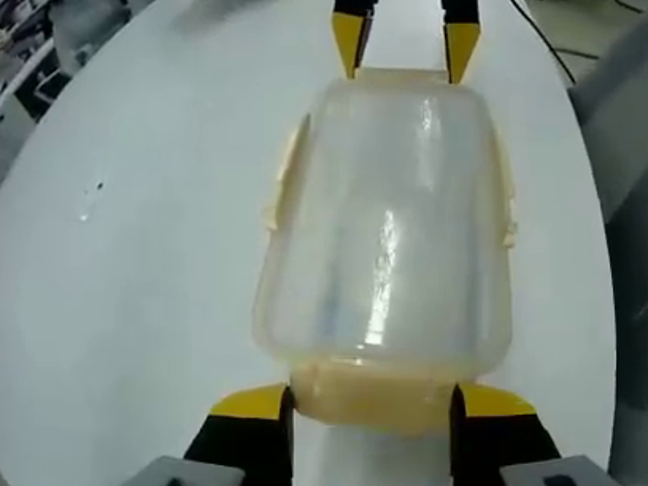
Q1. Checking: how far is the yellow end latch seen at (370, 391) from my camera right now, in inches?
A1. Maybe 4.3 inches.

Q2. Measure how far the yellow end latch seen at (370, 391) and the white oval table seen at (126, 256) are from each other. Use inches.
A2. The distance is about 12.3 inches.

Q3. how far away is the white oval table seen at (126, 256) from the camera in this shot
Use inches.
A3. Looks like 12.5 inches.

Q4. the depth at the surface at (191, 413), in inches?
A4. Maybe 9.0 inches.

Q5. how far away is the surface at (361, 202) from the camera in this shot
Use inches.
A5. Depth: 7.6 inches.

